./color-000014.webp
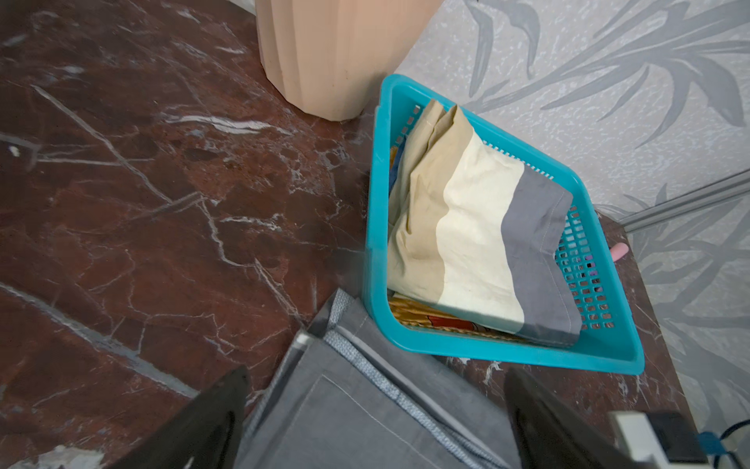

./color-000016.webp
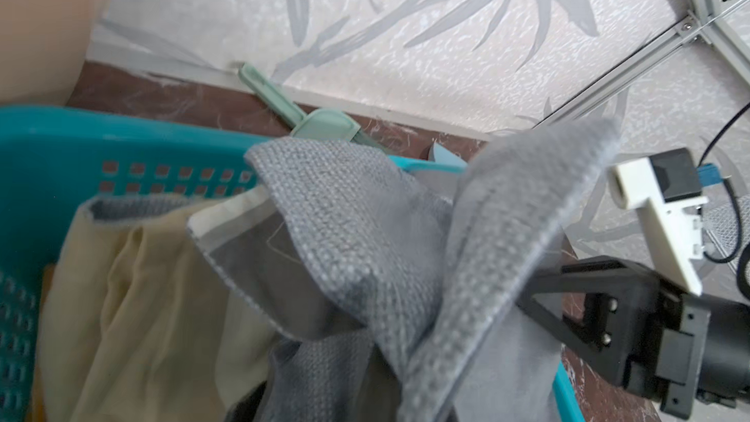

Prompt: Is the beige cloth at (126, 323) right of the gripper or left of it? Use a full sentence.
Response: With the gripper as reference, the beige cloth at (126, 323) sits to the left.

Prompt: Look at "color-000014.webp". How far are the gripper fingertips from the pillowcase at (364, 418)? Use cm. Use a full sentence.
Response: The separation between the fingertips and the pillowcase at (364, 418) measures 18.4 cm.

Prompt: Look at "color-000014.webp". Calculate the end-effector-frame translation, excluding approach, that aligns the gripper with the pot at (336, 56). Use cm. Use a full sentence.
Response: The horizontal and vertical correction to target the pot at (336, 56) is 3.6 cm left and 11.6 cm up.

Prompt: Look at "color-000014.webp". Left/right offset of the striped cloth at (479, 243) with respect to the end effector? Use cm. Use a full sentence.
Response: Laterally, the striped cloth at (479, 243) lies away from the gripper tips by 12.6 cm right.

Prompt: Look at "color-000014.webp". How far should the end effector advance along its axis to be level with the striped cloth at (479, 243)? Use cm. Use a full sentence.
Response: The forward distance from the fingertips along the gripper's pointing direction to the striped cloth at (479, 243) is 21.0 cm.

